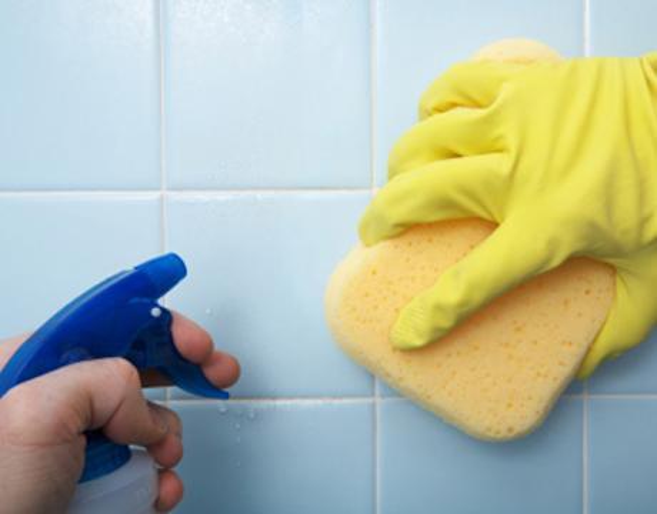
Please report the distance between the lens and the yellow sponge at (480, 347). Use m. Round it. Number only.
0.46
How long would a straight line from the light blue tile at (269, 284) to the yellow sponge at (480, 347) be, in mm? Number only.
113
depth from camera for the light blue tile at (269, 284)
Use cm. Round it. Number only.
50
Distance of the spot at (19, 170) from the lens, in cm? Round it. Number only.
50
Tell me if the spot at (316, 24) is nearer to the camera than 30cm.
No.
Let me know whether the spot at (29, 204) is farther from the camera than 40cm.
Yes.
